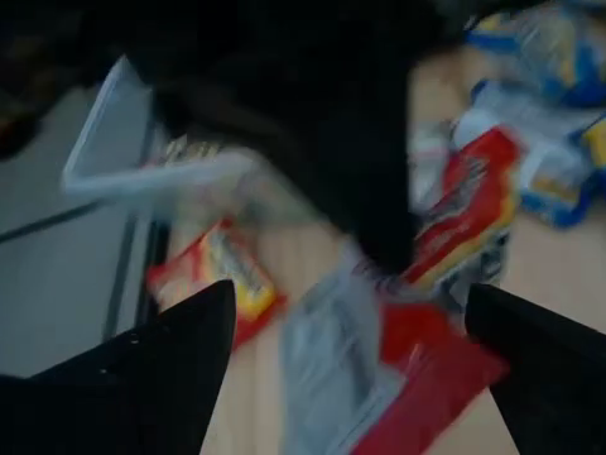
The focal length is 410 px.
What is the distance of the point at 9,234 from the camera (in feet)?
7.986

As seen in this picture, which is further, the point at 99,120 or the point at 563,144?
the point at 99,120

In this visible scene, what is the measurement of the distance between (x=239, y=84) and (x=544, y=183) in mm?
306

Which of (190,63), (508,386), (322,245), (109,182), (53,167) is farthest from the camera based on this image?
(53,167)

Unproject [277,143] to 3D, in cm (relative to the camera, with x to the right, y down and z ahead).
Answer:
(-0.7, -2.2, 11.0)

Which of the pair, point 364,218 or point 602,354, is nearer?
point 602,354

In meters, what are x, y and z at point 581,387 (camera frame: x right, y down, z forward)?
(0.046, 0.026, 0.064)

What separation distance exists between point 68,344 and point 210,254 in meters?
1.702

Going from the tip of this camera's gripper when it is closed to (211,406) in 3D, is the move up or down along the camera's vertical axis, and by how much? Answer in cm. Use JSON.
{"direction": "down", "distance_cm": 1.9}

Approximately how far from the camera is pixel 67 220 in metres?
2.252

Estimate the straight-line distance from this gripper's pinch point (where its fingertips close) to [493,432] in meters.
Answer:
0.259

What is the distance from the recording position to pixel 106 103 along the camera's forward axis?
47.3 centimetres

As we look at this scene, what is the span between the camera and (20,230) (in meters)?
2.401

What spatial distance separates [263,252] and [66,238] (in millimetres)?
2092

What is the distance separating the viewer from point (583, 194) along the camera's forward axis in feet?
1.046

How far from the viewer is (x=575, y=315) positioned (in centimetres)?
30.4

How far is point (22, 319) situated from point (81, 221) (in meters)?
0.542

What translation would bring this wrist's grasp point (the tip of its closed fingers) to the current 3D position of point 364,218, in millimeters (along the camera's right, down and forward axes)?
(2, -23, 5)

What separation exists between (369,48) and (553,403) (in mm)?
89

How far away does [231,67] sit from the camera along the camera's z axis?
10.1cm

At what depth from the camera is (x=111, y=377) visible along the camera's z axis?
60mm

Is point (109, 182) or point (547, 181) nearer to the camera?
point (547, 181)

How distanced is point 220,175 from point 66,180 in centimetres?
18.8

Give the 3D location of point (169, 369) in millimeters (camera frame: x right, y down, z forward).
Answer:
(-22, 24, 69)

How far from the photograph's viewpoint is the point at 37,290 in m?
2.087

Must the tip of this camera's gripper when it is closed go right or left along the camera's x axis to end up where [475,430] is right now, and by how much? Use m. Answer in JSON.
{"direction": "right", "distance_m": 0.115}

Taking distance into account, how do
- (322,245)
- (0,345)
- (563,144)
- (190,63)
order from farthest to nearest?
(0,345) > (322,245) > (563,144) > (190,63)
